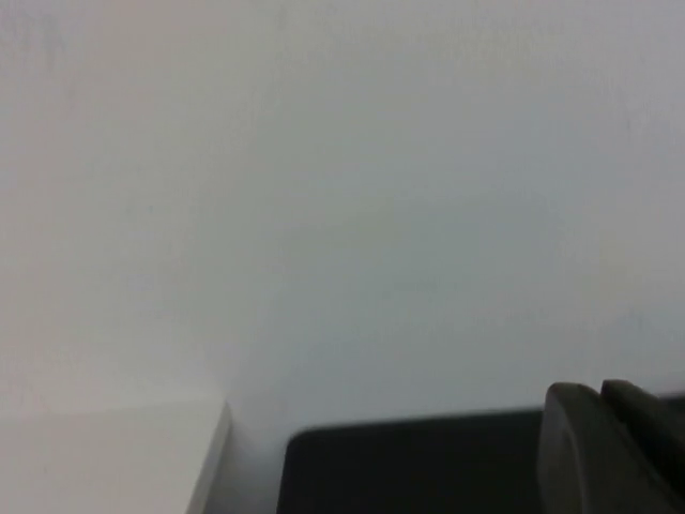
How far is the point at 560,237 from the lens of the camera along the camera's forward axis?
2.255ft

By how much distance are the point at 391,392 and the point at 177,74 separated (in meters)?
0.422

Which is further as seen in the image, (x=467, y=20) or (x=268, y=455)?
(x=268, y=455)

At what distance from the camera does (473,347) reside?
0.744m

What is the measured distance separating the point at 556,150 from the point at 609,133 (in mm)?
52

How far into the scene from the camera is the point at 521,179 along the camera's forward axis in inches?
25.90

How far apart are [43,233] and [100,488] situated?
266 millimetres

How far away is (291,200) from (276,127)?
0.247ft

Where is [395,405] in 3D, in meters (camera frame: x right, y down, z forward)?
(0.060, 0.170, 0.776)

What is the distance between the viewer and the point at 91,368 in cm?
74.9

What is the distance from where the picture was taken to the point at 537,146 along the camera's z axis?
0.643 meters

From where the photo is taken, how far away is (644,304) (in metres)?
0.722

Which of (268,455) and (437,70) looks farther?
(268,455)

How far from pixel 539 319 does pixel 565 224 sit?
0.116m

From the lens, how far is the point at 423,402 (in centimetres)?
77.6

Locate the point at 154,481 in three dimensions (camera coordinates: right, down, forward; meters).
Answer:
(-0.192, 0.220, 0.661)

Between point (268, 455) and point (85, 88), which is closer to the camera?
point (85, 88)

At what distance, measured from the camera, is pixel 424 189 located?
2.170ft

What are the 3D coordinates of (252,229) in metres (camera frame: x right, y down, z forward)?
(-0.097, -0.035, 0.679)

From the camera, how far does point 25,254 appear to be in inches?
27.05

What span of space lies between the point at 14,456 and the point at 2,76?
41.3 cm
